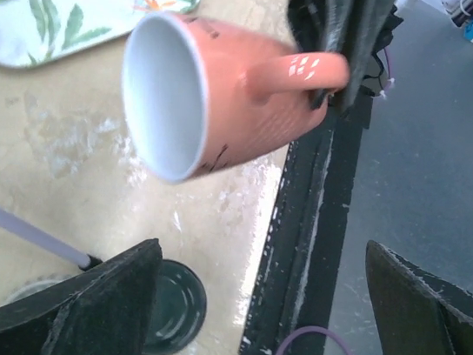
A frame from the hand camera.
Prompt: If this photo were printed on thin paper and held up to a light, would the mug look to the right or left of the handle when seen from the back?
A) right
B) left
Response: A) right

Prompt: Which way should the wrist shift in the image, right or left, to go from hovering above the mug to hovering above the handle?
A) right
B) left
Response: A) right

